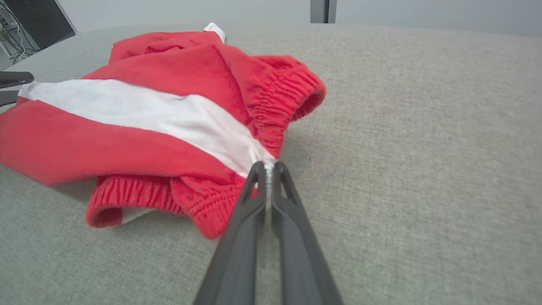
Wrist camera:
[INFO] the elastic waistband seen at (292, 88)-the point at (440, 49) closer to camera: the elastic waistband seen at (292, 88)
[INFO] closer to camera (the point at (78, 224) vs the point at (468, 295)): the point at (468, 295)
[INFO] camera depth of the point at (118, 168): 11.4 cm
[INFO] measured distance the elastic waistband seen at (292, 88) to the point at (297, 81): 0.4 cm
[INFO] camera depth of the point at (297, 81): 10.9 cm
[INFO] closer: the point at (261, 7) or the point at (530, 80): the point at (530, 80)
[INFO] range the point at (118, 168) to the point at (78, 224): 6.2 cm
